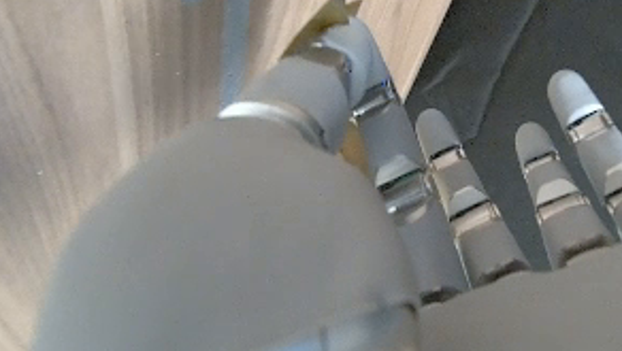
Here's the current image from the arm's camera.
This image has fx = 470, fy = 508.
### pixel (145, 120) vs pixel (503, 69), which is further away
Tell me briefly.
Pixel (503, 69) is the farther one.

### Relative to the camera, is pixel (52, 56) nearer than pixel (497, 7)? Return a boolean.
true

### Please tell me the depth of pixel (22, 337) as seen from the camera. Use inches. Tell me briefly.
I'd estimate 21.0 in.

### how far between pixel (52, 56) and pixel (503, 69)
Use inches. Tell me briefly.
About 15.7 in apart.

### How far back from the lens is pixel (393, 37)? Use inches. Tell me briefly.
Somewhere near 19.7 in.

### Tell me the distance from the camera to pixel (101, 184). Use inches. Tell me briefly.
Estimated at 16.8 in.

